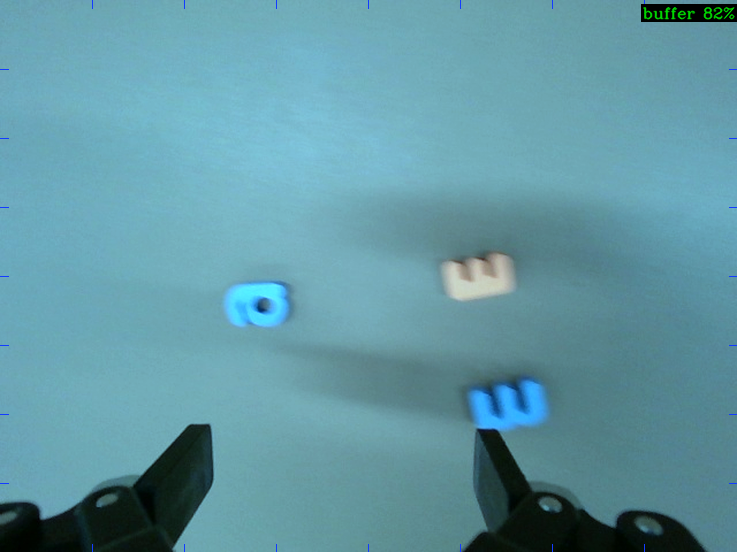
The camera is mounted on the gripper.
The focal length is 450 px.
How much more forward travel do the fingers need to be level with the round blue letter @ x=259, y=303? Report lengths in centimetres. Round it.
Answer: 9cm
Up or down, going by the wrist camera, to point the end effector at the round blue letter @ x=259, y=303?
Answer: up
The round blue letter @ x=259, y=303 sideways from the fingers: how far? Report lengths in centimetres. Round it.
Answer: left by 5cm
